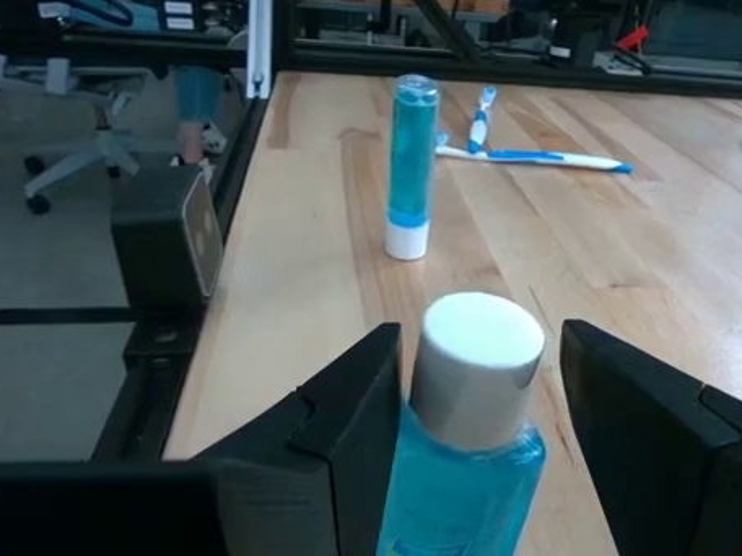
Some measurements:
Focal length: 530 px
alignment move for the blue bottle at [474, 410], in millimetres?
Needs 5 mm to the left and 0 mm down to point at the blue bottle at [474, 410].
